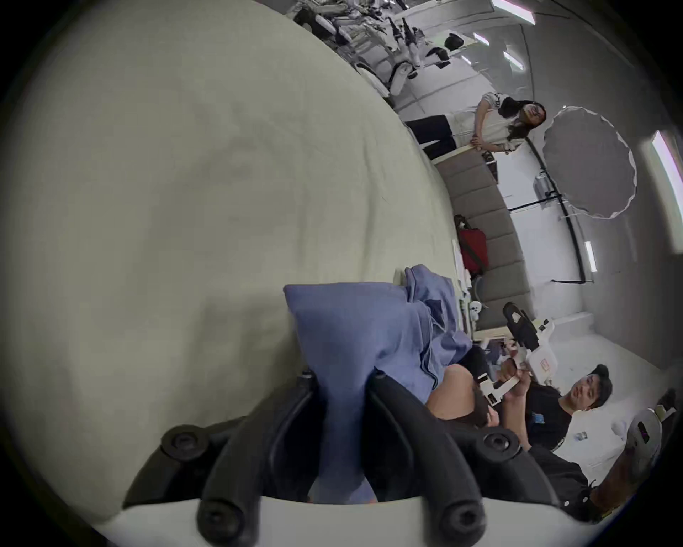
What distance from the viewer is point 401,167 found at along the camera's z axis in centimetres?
48.7

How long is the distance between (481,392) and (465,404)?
51mm

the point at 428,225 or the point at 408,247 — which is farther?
the point at 428,225

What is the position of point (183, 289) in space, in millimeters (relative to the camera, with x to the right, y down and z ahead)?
(-93, 9, 95)

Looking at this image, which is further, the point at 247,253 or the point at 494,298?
the point at 494,298

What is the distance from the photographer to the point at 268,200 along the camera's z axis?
152 mm

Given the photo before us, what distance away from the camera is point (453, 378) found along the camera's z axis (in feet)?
1.34

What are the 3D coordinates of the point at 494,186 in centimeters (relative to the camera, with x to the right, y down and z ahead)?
(92.0, -52.8, 91.1)

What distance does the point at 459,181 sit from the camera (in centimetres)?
106.8

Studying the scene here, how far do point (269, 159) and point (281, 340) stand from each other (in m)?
0.16

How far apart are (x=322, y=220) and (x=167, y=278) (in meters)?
0.15

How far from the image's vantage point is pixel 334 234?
0.674ft

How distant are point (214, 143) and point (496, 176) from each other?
17.285ft

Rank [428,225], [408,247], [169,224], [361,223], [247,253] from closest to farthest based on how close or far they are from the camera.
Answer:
[169,224]
[247,253]
[361,223]
[408,247]
[428,225]

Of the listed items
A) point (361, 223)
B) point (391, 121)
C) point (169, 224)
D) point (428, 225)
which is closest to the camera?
point (169, 224)

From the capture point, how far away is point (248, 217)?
0.447 ft

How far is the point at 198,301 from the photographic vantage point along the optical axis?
101mm

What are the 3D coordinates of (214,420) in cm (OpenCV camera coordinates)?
(-7.8, 8.9, 8.6)

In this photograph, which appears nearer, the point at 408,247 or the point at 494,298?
the point at 408,247

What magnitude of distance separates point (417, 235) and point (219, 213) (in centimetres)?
39.2

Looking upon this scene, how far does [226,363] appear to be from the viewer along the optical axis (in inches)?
4.13

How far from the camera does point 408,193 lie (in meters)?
0.46

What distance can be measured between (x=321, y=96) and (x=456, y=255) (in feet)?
2.60
